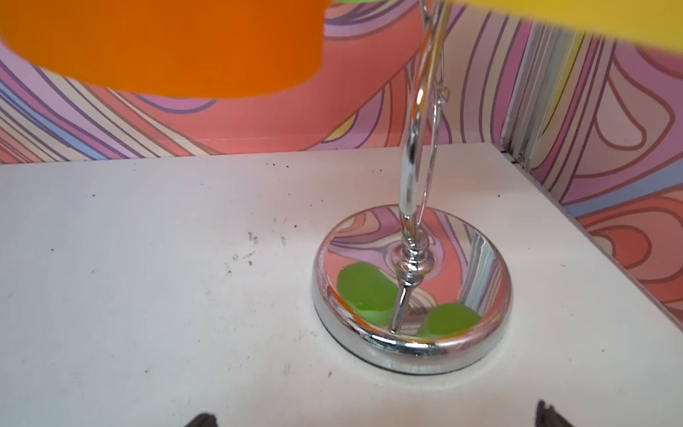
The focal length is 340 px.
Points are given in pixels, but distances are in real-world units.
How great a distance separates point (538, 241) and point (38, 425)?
0.361 m

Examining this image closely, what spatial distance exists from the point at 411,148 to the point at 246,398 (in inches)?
6.17

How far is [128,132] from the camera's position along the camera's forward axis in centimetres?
44.2

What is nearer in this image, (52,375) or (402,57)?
(52,375)

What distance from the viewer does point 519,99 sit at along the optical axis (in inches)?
17.91

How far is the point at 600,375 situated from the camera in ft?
0.625

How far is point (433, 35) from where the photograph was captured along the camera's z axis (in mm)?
155

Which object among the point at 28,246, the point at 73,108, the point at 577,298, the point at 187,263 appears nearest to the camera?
the point at 577,298

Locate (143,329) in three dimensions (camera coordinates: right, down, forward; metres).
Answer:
(-0.128, 0.072, 0.230)

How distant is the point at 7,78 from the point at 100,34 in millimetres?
461

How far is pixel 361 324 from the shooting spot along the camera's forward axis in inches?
8.18

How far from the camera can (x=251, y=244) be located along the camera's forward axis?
0.970 feet

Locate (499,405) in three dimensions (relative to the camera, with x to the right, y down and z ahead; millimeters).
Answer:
(91, 103, 180)

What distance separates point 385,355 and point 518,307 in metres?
0.110

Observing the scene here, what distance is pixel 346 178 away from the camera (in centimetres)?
38.1

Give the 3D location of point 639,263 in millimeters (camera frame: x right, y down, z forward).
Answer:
(300, 47, 312)

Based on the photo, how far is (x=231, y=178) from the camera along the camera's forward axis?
15.06 inches

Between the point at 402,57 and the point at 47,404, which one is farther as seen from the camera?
the point at 402,57

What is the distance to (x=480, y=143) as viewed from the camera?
44.8cm

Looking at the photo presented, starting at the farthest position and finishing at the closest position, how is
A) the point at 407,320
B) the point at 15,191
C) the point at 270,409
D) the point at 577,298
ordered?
the point at 15,191 > the point at 577,298 > the point at 407,320 > the point at 270,409

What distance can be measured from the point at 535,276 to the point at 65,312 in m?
0.342

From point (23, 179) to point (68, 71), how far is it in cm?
40.3
